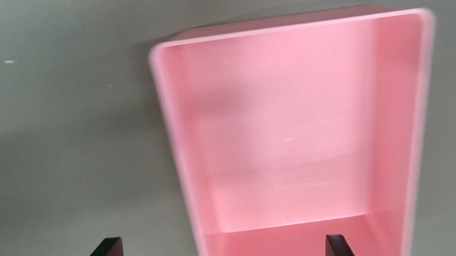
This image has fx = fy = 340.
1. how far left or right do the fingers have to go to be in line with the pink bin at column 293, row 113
Right by 7.1 centimetres.
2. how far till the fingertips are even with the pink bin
27.3 centimetres.
